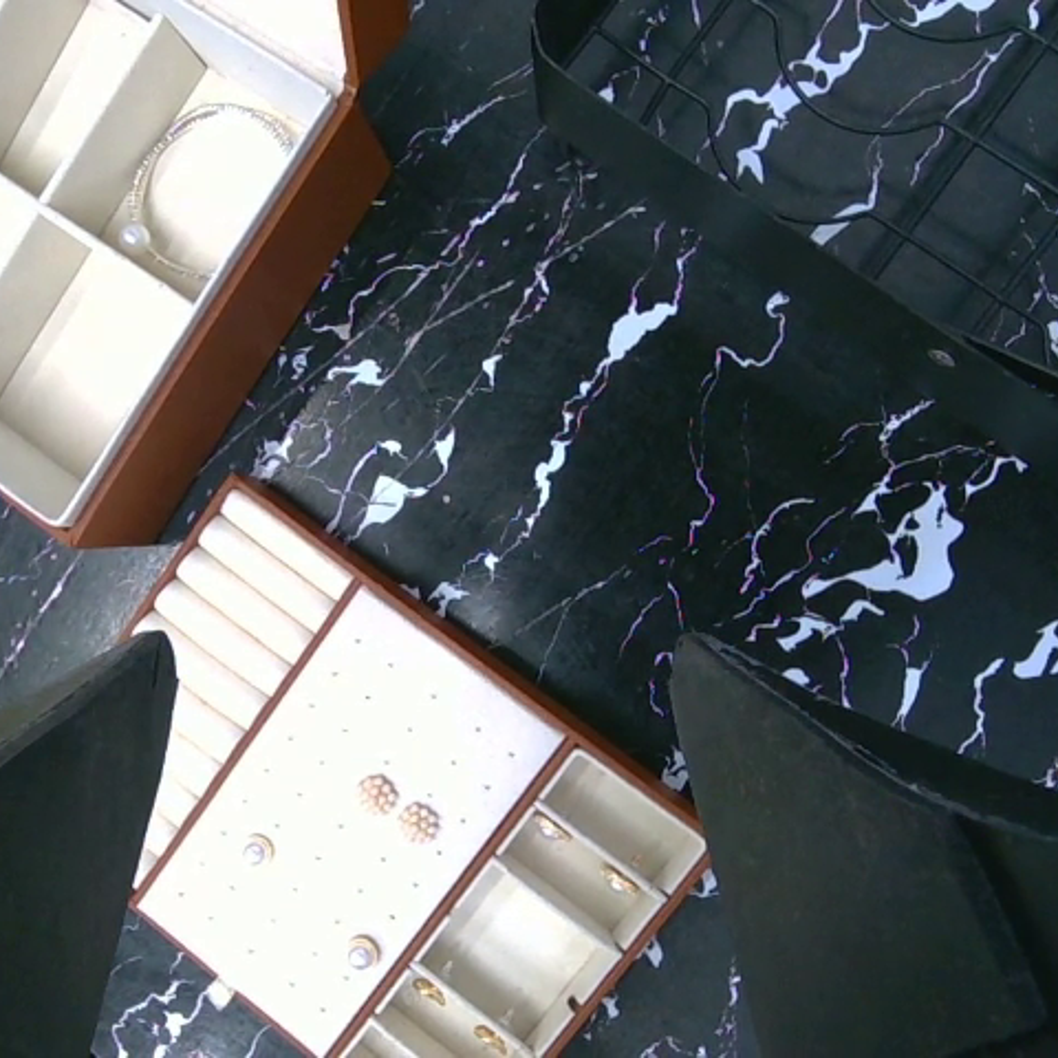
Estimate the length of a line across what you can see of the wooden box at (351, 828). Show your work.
Actual size ≈ 15.5 cm
Edge pixels: (231, 991), (483, 653)
Size in the image = √((483 - 231)² + (991 - 653)²) = 422 px
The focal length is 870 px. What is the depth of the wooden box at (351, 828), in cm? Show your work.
Depth = focal length · actual size / size in the image = 870 · 15.5 / 422 = 32.0 cm
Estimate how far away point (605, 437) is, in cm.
31.2
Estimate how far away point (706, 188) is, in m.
0.250
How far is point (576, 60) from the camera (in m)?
0.313
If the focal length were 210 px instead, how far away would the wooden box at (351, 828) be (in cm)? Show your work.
Depth = focal length · actual size / size in the image = 210 · 15.5 / 422 = 7.7 cm
